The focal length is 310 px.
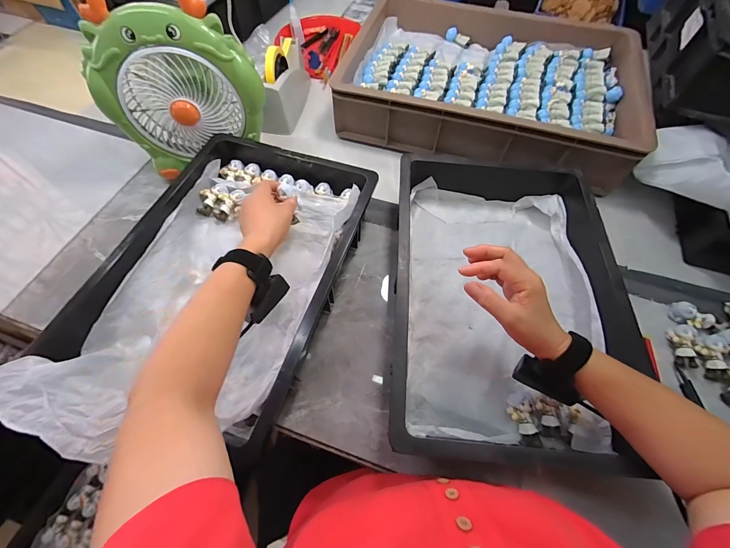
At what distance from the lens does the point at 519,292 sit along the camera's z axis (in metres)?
0.333

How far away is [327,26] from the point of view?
843 millimetres

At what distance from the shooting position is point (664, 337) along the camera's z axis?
0.442 meters

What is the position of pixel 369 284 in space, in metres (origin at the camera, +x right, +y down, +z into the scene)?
(0.007, 0.017, 0.514)

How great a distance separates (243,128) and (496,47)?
0.593 meters

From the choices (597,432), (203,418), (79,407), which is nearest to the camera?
(203,418)

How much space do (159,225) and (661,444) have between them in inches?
25.58

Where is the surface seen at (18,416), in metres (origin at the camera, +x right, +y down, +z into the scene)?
(-0.350, 0.144, 0.315)

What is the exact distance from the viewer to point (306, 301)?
1.404 feet

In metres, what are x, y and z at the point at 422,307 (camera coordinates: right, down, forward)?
(0.089, 0.052, 0.478)

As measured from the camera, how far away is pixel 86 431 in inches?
12.65

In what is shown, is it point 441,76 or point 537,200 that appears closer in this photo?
point 537,200

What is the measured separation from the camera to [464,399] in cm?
42.1

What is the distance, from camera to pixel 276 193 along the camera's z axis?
465 mm

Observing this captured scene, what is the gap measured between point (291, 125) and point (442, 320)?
51.9 cm

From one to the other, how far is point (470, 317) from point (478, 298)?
14.4cm

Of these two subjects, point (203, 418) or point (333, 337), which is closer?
point (203, 418)

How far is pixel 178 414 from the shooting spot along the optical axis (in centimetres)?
24.7

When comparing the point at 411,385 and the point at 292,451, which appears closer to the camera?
the point at 411,385

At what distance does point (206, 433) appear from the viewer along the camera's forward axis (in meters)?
0.251

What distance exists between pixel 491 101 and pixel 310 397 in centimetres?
64.0

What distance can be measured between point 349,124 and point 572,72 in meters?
0.467

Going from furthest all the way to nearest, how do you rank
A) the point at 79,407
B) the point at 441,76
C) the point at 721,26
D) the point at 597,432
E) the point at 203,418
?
the point at 441,76, the point at 721,26, the point at 597,432, the point at 79,407, the point at 203,418
